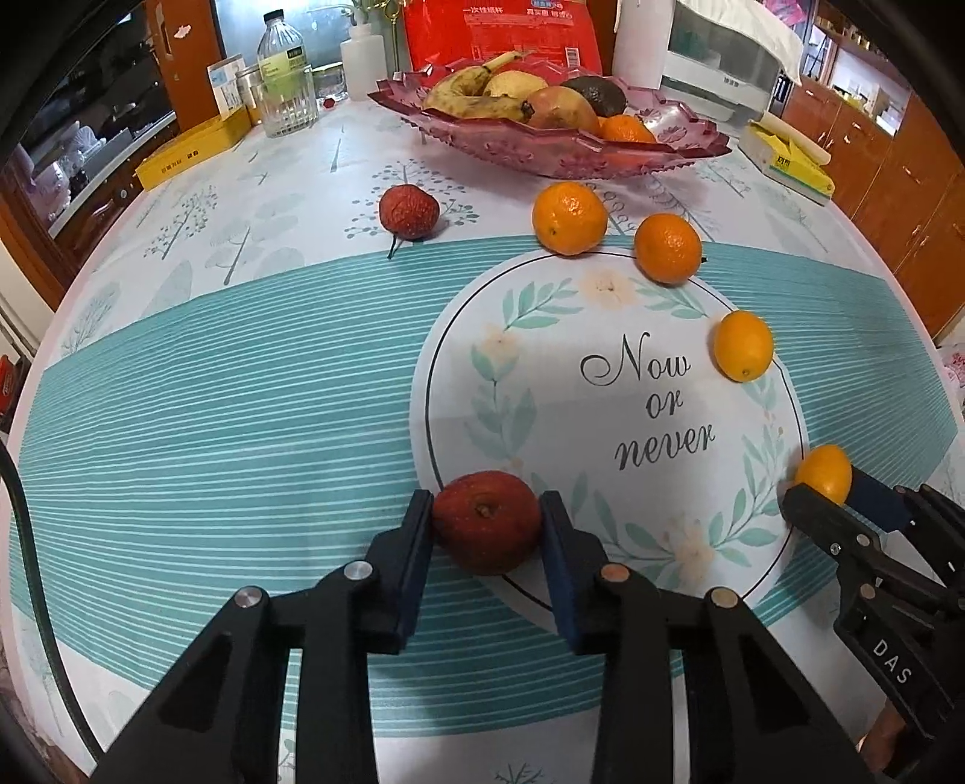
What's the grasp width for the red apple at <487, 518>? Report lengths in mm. 32 millimeters
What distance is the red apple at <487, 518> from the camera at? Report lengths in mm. 102 millimeters
